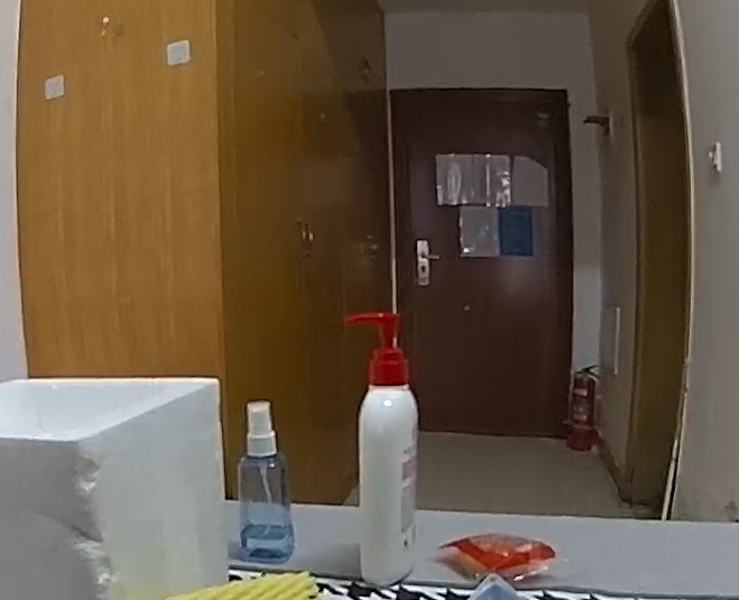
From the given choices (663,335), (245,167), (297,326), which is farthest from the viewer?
(663,335)

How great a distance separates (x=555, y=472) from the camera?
3.244 metres

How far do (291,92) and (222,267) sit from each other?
82.5 centimetres

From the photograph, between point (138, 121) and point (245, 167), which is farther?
point (245, 167)

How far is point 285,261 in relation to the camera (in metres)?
2.068

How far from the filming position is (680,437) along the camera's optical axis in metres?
2.073

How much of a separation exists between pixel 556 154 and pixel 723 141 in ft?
7.274

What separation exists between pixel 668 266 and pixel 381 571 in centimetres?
259.9

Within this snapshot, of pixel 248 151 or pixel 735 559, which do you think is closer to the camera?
pixel 735 559

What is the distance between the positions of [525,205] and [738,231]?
2342 mm

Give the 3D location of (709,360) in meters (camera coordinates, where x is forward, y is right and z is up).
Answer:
(1.831, 0.990, -0.126)

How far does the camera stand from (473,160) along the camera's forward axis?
13.031 feet

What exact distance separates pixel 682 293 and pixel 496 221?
56.36 inches

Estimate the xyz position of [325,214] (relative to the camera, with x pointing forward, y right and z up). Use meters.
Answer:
(2.550, -0.156, 0.319)

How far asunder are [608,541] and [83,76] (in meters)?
1.629

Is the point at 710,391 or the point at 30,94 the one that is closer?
the point at 30,94

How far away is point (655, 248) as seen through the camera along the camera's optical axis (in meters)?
2.736

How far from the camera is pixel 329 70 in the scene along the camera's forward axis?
8.759 ft

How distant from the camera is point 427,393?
13.340 feet

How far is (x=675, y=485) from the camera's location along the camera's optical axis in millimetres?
2079

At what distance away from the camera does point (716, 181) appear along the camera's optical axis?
178.7 centimetres

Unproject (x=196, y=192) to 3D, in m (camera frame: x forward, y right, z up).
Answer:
(1.581, -0.396, 0.264)

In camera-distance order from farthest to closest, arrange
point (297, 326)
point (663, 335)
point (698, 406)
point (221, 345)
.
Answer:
point (663, 335), point (297, 326), point (698, 406), point (221, 345)
